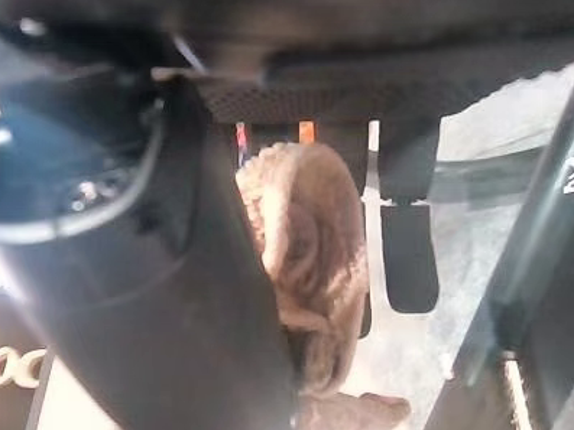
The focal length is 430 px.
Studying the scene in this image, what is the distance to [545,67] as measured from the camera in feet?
0.204

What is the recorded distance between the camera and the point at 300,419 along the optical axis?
92 millimetres

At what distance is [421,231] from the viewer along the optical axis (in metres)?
0.142

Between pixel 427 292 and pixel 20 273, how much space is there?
11.5cm

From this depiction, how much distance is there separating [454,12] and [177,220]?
4.3cm

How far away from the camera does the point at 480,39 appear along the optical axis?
0.189 feet

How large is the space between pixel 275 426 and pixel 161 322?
0.041 metres

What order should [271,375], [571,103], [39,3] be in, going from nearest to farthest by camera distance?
1. [39,3]
2. [271,375]
3. [571,103]

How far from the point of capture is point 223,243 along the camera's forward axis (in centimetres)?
6.3

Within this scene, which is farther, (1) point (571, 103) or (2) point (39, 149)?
(1) point (571, 103)

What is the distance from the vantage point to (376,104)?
0.072m

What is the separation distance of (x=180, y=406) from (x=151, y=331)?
0.020 metres

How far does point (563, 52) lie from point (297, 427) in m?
0.083

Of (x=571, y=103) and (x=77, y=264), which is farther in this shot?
(x=571, y=103)

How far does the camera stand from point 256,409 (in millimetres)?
81

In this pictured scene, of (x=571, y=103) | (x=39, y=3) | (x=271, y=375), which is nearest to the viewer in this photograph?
(x=39, y=3)

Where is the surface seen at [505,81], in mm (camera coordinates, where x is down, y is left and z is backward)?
(-20, -32, -65)

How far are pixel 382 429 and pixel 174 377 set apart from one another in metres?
0.082

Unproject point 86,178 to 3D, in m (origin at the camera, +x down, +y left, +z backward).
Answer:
(-0.005, 0.025, -0.055)

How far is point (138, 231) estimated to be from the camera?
54 millimetres

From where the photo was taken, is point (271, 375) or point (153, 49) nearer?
point (153, 49)

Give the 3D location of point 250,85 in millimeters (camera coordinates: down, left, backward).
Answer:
(-18, 5, -64)

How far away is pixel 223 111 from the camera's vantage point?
0.242 feet
